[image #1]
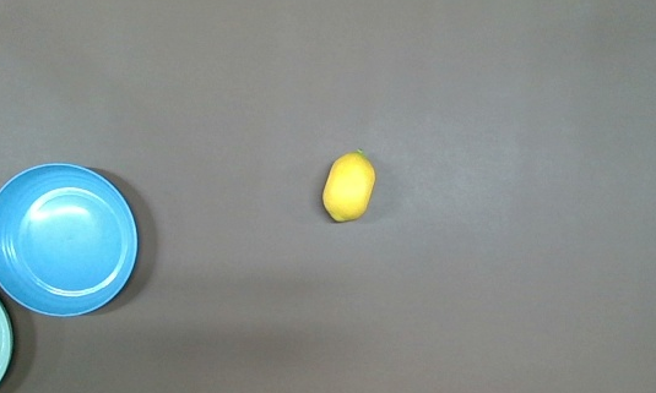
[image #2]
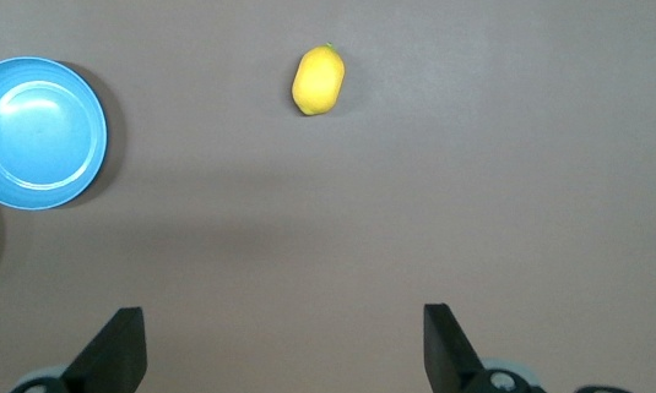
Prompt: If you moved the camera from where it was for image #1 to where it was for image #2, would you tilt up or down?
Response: down

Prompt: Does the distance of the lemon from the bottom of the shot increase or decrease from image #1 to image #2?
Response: increase

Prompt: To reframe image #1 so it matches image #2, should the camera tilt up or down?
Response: down

